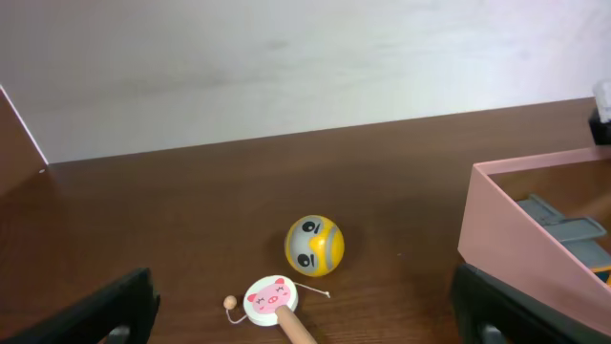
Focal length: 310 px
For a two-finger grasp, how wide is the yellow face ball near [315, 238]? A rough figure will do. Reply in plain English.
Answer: The yellow face ball near [315, 238] has a width of 55 millimetres.
